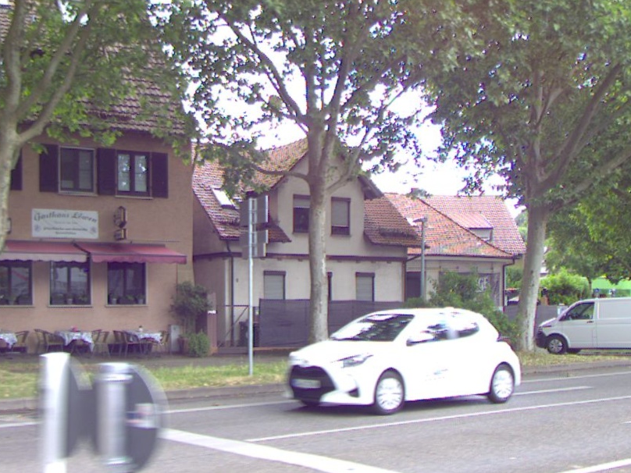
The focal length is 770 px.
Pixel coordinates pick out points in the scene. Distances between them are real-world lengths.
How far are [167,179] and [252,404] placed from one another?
13.6 meters

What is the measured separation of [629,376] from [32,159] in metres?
16.1

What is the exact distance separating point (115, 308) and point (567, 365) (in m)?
12.5

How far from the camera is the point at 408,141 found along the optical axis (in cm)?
2231

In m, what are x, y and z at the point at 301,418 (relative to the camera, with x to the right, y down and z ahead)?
(-0.20, 2.28, 9.99)

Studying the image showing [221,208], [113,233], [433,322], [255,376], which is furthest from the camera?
[221,208]

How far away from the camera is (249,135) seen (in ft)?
61.7

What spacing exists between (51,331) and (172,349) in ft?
11.9

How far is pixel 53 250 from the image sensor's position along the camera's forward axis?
65.1 feet

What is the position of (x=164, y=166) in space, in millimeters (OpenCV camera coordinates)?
(-4750, -2108, 23802)

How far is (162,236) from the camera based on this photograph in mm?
23662

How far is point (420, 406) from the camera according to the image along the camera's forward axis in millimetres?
11347

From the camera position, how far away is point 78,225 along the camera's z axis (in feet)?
72.9

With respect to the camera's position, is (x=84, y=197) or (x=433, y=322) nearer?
(x=433, y=322)

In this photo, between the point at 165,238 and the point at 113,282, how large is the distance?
5066mm

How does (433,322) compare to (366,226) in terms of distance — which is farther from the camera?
(366,226)

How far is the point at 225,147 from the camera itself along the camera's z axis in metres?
18.1

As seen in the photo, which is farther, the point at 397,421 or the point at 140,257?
the point at 140,257

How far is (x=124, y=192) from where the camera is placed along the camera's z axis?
2306 cm

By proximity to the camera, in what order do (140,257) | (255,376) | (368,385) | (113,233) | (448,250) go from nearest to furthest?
1. (368,385)
2. (255,376)
3. (140,257)
4. (113,233)
5. (448,250)

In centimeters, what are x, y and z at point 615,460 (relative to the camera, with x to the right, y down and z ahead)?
(272, 200, 748)

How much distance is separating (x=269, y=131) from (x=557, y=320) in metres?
13.9

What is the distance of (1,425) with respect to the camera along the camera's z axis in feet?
29.7
